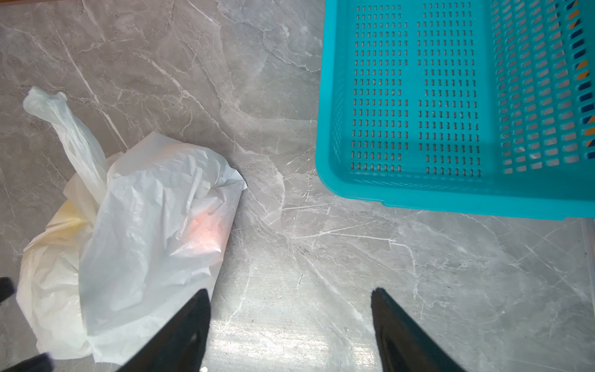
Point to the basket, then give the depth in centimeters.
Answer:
(419,199), 18.1 centimeters

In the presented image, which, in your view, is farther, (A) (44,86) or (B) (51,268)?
(A) (44,86)

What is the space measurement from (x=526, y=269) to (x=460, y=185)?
11.6 cm

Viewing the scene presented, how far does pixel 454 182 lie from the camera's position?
0.274m

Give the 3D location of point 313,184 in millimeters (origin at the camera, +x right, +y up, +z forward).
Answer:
(33, -7, 300)

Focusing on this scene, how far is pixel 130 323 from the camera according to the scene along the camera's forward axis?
0.185 meters

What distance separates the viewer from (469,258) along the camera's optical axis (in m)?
0.261

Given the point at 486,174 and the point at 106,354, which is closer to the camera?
the point at 106,354

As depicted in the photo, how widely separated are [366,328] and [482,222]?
7.67 inches

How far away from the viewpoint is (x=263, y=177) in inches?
12.26

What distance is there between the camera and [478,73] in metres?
0.294

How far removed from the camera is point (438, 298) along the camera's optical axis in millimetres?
258

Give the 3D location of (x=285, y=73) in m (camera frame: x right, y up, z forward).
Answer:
(-0.008, 0.158, 0.335)

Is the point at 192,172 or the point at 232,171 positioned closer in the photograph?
the point at 192,172

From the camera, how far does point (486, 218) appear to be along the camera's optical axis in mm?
266

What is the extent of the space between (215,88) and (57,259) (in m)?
0.279

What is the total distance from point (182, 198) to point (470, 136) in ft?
1.219

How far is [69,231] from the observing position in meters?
0.232
